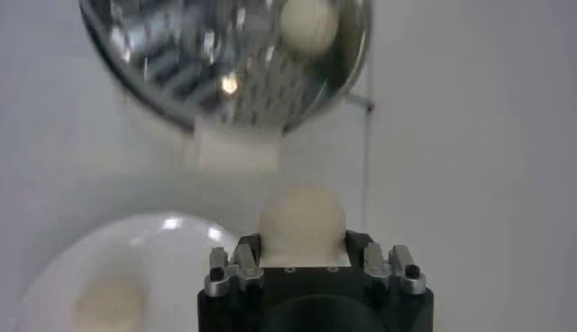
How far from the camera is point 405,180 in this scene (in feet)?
1.865

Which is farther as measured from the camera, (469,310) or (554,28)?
(554,28)

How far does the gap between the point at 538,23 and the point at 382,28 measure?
17.40 inches

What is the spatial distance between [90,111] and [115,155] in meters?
0.066

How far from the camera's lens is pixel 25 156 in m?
0.363

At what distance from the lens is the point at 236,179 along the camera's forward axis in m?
0.472

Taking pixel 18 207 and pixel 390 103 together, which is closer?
pixel 18 207

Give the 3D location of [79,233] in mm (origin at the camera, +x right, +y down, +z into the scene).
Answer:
(-273, 80, 380)

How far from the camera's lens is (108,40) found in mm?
280

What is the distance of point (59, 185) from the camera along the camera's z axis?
0.375 meters

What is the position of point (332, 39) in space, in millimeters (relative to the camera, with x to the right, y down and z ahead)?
(49, -156, 351)

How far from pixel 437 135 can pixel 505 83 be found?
0.277 meters

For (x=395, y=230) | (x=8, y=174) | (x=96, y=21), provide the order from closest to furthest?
(x=96, y=21)
(x=8, y=174)
(x=395, y=230)

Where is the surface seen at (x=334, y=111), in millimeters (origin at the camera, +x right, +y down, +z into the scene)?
(83, -112, 558)

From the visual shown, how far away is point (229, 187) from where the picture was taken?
46.6cm

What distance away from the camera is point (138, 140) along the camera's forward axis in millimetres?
417

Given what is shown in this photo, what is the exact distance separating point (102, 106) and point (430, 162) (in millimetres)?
576

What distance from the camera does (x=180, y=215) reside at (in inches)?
16.68

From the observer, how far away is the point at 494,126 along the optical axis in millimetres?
681

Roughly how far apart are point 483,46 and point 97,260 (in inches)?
33.72

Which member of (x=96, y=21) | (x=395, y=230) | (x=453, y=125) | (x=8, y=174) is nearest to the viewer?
(x=96, y=21)

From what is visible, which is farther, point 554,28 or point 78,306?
point 554,28

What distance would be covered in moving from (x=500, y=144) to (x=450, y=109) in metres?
0.182
